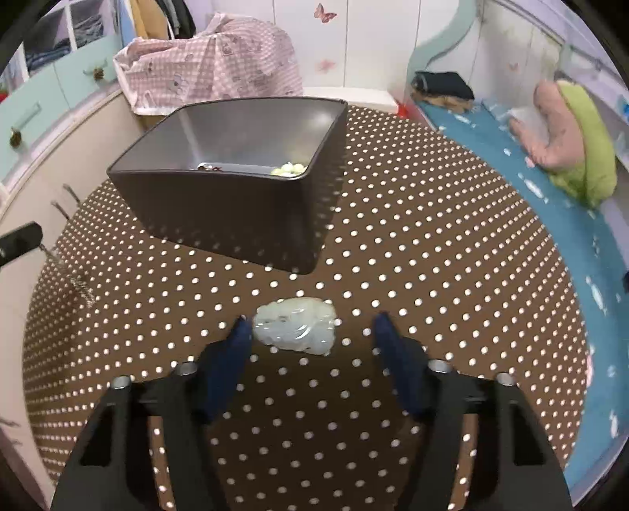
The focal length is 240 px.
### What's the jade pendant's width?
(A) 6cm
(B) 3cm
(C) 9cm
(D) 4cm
B

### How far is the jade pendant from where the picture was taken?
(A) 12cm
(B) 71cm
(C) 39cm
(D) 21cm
A

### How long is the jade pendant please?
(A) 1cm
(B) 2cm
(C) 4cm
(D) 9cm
C

